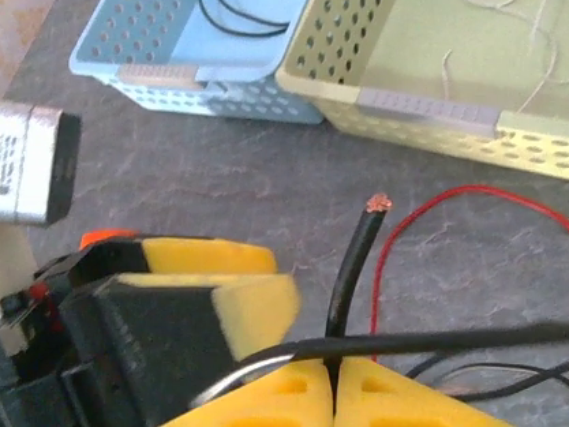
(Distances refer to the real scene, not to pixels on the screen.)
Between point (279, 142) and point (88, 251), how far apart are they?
205 mm

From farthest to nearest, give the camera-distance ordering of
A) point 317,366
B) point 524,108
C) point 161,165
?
point 161,165 → point 524,108 → point 317,366

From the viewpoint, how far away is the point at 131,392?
0.178 meters

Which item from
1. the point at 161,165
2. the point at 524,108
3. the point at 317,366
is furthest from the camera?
the point at 161,165

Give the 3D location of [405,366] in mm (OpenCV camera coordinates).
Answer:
(71, 89, 310)

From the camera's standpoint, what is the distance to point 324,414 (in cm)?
7.2

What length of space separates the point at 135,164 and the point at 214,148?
0.084 m

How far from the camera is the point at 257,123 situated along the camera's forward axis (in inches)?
17.06

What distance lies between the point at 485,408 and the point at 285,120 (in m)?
0.243

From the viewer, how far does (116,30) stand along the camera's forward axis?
464 mm

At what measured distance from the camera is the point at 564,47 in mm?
325

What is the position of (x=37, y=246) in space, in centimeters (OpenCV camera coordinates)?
(-22.2, 2.9, 50.7)

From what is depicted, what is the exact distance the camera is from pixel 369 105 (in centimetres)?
28.7

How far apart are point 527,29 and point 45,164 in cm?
30.9

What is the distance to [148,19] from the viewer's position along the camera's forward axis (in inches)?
19.17

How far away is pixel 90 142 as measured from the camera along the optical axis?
0.527 metres

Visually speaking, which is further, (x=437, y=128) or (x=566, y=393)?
(x=437, y=128)

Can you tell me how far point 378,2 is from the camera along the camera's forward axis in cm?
39.4

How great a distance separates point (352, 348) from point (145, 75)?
1.123ft

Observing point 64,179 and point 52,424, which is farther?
point 64,179

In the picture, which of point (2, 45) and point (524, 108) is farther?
point (2, 45)

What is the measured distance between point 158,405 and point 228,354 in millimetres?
26

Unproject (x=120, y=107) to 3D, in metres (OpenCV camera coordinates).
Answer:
(-0.157, -0.103, 0.527)
